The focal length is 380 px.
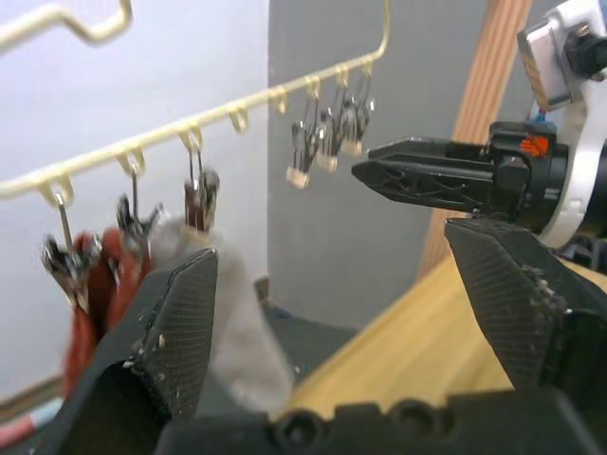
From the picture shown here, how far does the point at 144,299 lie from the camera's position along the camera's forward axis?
74 millimetres

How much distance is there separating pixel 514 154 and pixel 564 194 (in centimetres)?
2.7

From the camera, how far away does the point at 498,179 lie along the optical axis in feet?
0.551

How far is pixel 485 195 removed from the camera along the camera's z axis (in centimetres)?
17.2

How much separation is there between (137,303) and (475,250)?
0.077 m

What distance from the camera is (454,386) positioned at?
1.290 feet

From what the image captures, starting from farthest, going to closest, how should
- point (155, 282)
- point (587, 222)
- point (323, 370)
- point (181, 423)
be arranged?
1. point (323, 370)
2. point (587, 222)
3. point (155, 282)
4. point (181, 423)

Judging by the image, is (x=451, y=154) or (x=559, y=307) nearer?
(x=559, y=307)

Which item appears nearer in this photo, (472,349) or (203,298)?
(203,298)

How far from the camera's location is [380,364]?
0.408m

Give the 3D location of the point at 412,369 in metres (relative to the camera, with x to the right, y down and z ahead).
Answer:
(0.119, 0.154, 0.407)

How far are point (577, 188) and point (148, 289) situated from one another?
173 millimetres

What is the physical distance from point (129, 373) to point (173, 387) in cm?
1.1

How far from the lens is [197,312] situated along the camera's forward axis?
88mm

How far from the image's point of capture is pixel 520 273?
70mm

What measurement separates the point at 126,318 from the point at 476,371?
430mm

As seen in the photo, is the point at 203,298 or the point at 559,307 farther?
the point at 203,298

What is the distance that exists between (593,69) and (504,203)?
0.061 m

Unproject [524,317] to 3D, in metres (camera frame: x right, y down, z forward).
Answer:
(0.042, 0.017, 0.071)

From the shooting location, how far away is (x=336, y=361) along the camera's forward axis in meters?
0.405

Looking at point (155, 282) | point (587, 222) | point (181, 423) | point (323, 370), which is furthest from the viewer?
point (323, 370)

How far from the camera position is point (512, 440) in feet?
0.154

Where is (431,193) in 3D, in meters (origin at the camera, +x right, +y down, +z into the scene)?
(0.061, -0.016, 0.180)
